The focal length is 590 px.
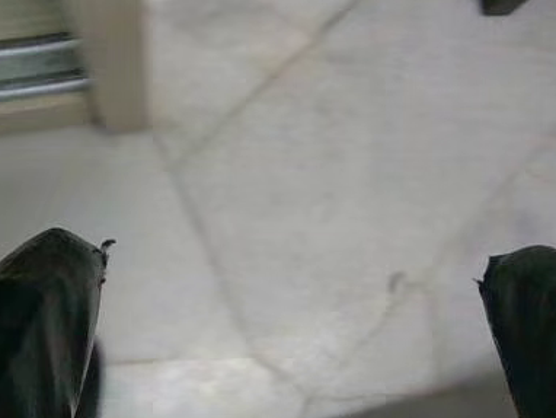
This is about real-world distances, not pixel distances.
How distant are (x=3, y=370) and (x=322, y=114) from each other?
2.111 feet

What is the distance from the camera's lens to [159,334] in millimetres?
623

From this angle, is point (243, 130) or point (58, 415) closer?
point (58, 415)

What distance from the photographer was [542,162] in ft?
2.49

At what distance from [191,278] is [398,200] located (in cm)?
25.7

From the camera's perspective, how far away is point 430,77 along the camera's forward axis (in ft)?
2.38

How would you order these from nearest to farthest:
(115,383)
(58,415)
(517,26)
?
(58,415) < (115,383) < (517,26)

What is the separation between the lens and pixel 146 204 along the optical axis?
2.066 feet

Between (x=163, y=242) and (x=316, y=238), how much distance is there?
17.1 cm

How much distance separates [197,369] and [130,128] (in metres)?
0.26

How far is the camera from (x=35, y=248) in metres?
0.09

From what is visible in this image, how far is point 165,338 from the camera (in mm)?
624

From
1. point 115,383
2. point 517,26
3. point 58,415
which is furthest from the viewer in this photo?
point 517,26

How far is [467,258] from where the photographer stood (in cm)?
71.8

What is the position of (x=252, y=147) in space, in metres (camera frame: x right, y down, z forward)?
(-0.029, -0.067, 0.664)

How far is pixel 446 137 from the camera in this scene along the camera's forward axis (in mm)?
724

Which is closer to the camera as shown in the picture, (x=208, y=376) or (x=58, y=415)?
(x=58, y=415)

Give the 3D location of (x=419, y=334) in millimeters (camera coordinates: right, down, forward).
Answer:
(165, 147, 697)

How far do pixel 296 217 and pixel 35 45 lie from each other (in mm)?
319

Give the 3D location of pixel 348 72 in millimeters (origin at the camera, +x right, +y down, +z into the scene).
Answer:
(80, -157, 700)

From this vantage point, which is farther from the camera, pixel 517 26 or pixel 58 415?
pixel 517 26

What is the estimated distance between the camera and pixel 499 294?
0.326ft

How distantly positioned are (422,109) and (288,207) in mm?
203
